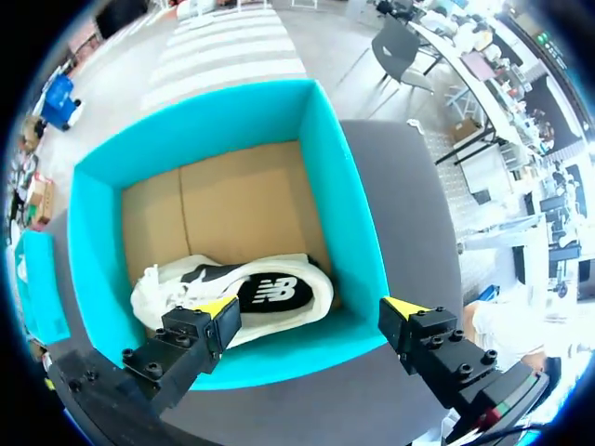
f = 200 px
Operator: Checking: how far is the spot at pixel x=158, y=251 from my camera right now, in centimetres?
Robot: Approximately 24.3 cm.
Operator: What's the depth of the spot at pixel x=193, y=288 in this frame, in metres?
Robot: The spot at pixel x=193, y=288 sits about 0.170 m away.
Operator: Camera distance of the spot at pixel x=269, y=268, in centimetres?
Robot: I'd say 19.6 cm.
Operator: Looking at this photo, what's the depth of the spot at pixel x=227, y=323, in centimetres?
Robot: That's 8.8 cm.
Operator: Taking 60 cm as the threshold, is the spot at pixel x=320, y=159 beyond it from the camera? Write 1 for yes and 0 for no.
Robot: 0
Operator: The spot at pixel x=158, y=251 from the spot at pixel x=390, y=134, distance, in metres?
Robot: roughly 0.495 m
